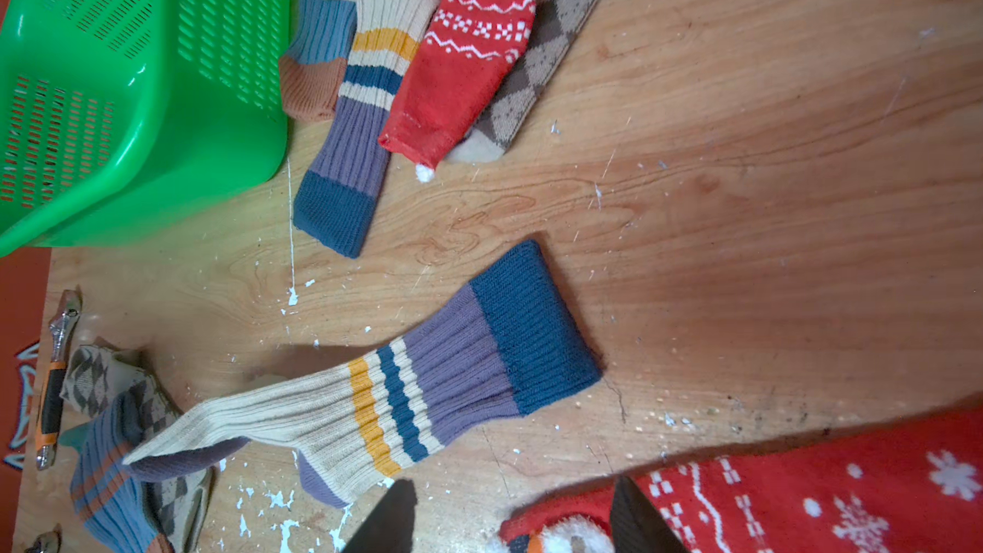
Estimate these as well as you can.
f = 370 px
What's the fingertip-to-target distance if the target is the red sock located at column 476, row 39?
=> 0.217 m, roughly.
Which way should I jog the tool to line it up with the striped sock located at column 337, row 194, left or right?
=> Left, judging by the image.
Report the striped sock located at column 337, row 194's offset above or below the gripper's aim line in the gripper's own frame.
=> It's 0.027 m up in the gripper's frame.
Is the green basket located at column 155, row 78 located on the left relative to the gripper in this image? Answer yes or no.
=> Yes
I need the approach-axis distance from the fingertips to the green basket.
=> It's 0.160 m.
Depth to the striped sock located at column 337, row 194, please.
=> 0.262 m, roughly.
